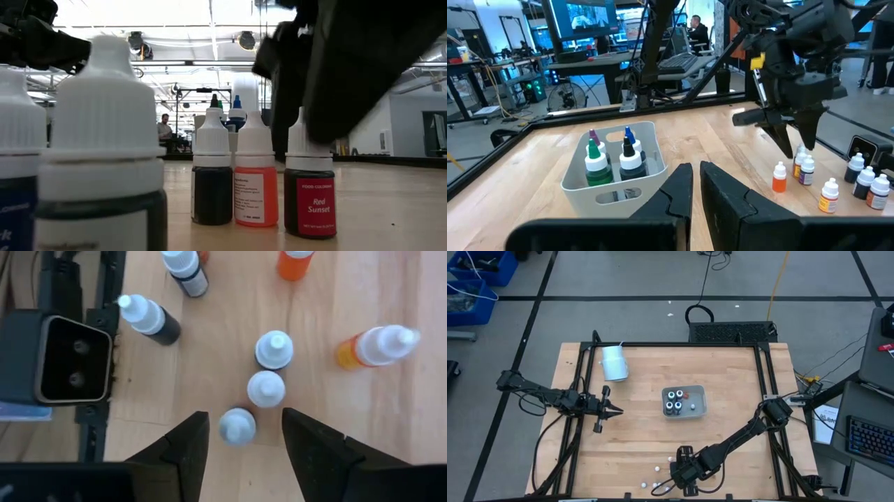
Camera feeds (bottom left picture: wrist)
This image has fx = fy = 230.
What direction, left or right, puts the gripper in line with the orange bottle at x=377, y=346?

right

